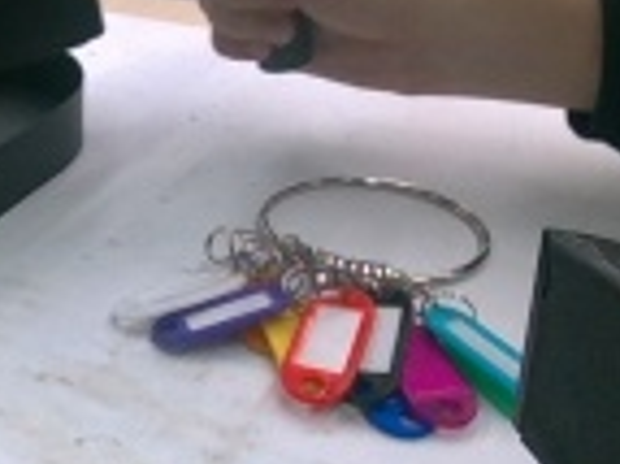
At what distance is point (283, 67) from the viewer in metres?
0.413

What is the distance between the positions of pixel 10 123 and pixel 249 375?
8.68 inches

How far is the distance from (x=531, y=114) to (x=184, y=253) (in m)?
0.233

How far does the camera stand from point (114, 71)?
1.693 ft

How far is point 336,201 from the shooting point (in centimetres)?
40.6

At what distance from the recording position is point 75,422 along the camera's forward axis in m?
0.263

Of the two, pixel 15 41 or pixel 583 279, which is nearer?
pixel 583 279

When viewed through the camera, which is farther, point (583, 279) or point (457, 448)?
point (457, 448)

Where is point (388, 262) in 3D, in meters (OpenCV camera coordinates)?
(0.027, 0.012, 0.367)

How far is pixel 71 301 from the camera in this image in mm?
317

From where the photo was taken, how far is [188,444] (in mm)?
262

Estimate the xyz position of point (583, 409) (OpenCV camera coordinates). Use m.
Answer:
(0.027, 0.018, 0.102)

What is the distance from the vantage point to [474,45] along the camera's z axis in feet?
1.312

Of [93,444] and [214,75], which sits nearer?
[93,444]

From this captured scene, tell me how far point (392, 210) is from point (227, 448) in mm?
166

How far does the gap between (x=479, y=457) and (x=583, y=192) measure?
0.194 m

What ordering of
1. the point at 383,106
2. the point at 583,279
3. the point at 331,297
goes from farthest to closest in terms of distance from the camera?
the point at 383,106
the point at 331,297
the point at 583,279

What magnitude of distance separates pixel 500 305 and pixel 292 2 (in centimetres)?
14.6

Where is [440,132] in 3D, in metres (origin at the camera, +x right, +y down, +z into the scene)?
(0.060, -0.048, 0.482)

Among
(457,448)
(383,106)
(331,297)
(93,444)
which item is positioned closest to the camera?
(93,444)

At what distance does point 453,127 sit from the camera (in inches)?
19.20

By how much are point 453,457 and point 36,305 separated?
0.143m

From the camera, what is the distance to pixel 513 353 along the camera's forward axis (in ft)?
0.996
